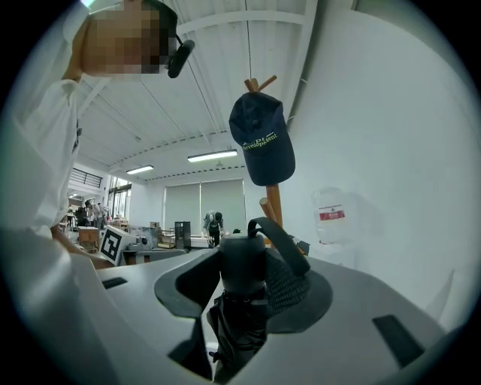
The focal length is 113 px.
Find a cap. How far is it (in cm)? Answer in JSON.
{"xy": [262, 147], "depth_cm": 24.1}
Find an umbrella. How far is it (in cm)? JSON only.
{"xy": [242, 278], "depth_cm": 9.4}
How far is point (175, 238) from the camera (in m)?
3.343
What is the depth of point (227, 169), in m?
4.283
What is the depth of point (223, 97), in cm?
147.0
